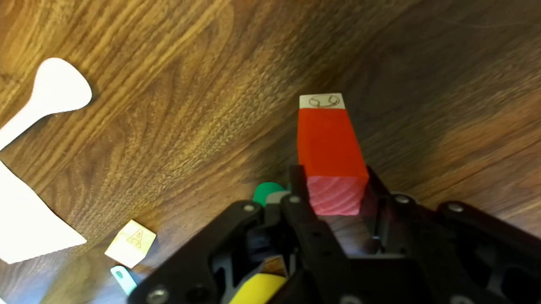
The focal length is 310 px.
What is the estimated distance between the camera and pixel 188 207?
0.302 meters

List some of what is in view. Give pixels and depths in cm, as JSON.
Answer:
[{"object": "orange block", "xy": [329, 144], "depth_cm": 16.6}, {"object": "white block", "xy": [322, 101], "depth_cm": 20.8}]

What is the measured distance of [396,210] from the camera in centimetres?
11.9

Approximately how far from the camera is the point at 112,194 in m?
0.299

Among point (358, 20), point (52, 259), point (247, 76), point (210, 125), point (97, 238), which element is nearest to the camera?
point (358, 20)

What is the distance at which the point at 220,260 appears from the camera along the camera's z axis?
94 millimetres

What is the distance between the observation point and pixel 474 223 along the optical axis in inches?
4.30

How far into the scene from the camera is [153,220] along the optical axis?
31.6 cm

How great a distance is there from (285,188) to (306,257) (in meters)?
0.193

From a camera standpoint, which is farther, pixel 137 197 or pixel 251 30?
pixel 137 197

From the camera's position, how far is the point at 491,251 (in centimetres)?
10.6

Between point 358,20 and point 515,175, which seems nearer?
point 358,20

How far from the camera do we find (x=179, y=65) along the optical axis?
222mm

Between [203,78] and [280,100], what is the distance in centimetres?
5.9

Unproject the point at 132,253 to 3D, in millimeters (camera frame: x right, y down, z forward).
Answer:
(-138, 98, 303)

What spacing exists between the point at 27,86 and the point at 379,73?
26.5cm

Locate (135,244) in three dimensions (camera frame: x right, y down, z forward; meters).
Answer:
(-0.135, 0.089, 0.303)

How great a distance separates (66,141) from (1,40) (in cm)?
8.6
